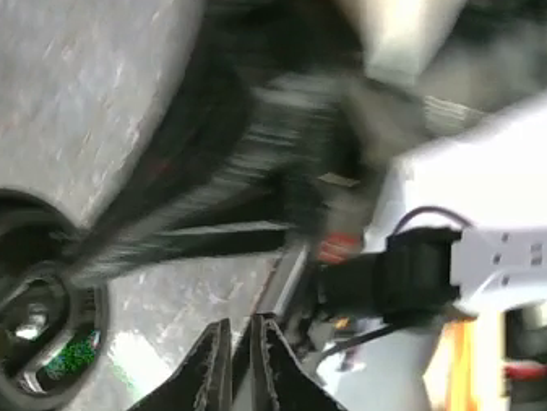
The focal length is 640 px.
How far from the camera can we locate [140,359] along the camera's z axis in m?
0.405

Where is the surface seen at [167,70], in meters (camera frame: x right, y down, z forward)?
(-0.076, -0.096, 0.462)

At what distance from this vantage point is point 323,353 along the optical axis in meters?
0.606

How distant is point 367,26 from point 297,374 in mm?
81

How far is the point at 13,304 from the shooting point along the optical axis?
21.2 cm

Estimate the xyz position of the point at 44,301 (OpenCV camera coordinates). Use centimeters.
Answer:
(-8.2, 3.4, 22.2)

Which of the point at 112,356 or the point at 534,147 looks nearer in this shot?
the point at 112,356

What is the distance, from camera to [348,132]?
0.537ft

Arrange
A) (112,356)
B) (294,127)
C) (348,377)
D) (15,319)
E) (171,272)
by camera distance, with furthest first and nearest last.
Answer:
1. (348,377)
2. (171,272)
3. (112,356)
4. (15,319)
5. (294,127)

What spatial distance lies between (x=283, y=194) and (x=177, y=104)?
4.1cm

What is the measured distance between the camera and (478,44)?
0.181 meters

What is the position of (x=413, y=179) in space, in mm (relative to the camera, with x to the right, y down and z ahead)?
(190, -34, 886)

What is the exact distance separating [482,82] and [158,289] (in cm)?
29.1

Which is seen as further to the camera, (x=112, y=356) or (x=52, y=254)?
(x=112, y=356)

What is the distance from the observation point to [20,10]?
35.7 cm

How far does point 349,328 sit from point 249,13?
529mm

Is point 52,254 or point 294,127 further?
point 52,254

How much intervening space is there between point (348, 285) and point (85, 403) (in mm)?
282

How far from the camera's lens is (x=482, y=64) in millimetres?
184

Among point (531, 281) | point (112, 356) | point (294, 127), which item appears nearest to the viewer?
point (294, 127)

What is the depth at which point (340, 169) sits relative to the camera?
0.182 metres

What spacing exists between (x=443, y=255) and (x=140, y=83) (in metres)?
0.274

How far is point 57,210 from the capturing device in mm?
229
